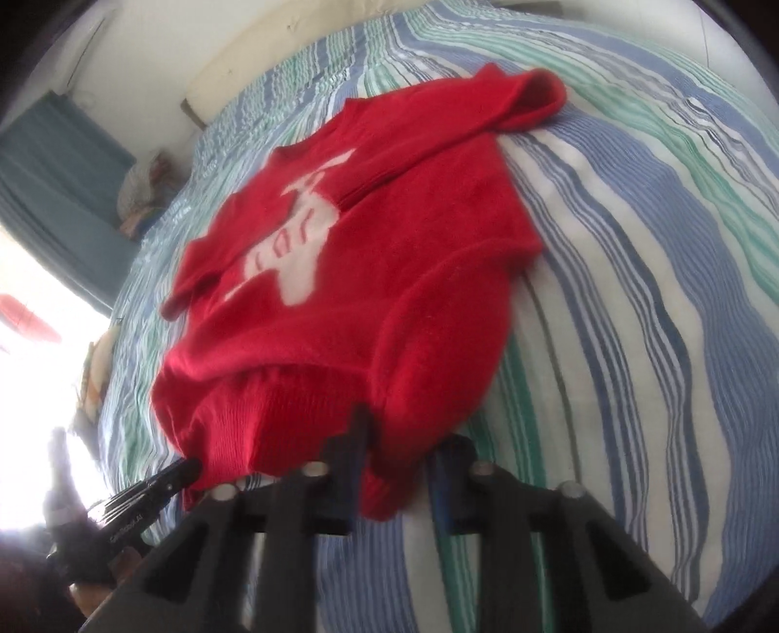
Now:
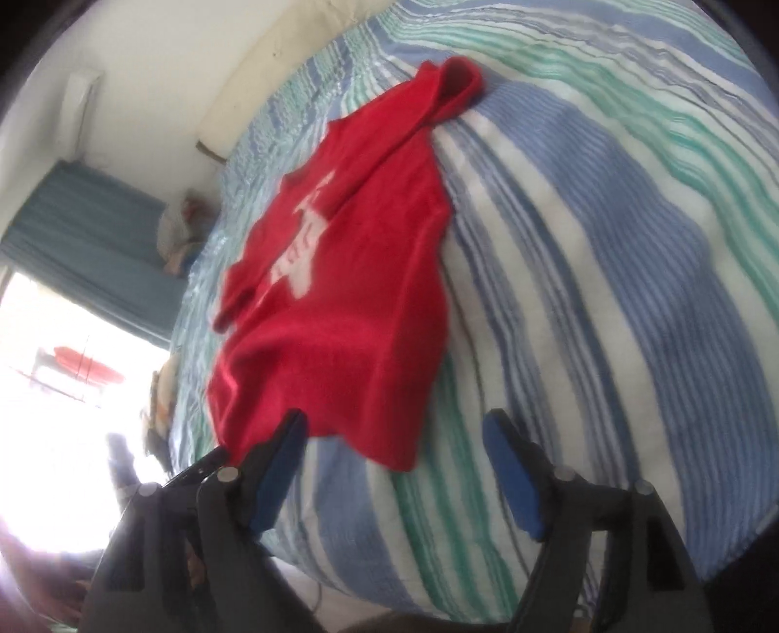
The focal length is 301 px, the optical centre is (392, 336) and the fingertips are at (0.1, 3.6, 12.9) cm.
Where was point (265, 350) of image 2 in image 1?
[234, 356]
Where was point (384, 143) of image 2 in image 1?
[433, 135]
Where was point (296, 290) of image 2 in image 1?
[288, 292]
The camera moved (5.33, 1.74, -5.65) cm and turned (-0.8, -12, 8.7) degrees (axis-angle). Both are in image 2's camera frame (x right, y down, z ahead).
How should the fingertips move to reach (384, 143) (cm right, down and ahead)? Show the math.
Match in image 1: (433, 135)
Lens distortion: significant, but it mostly cancels in the depth
Corrected for the turn = (433, 135) rotated by (0.8, 12, -8.7) degrees = (467, 111)
Shift in x = 467 - 384 = 83 px
Pixels from centre = 467 - 392 = 75 px
Depth = (focal length * move right - pixels from centre * move ahead) / shift = (301 * 5.33 - 75 * (-5.65)) / 83 = (1604.33 - (-423.75)) / 83 = 2028.08 / 83 = 24.4 cm
Right of the camera ≈ -0.8 cm
Down from the camera ≈ -18.4 cm
From the fingertips = (right, down, depth) - fingertips = (-0.8, -18.4, 24.4) - (0.1, 3.6, 12.9) = (-0.9, -22.0, 11.5) cm
Between the fingers? no
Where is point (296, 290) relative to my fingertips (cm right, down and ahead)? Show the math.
Match in image 1: (288, 292)
Lens distortion: small
Corrected for the turn = (288, 292) rotated by (0.8, 12, -8.7) degrees = (349, 301)
Shift in x = 349 - 296 = 53 px
Pixels from centre = 349 - 392 = -43 px
Depth = (focal length * move right - pixels from centre * move ahead) / shift = (301 * 5.33 - (-43) * (-5.65)) / 53 = (1604.33 - 242.95) / 53 = 1361.38 / 53 = 25.7 cm
Right of the camera ≈ -8.6 cm
Down from the camera ≈ -4.1 cm
From the fingertips = (right, down, depth) - fingertips = (-8.6, -4.1, 25.7) - (0.1, 3.6, 12.9) = (-8.7, -7.7, 12.8) cm
Between the fingers? no
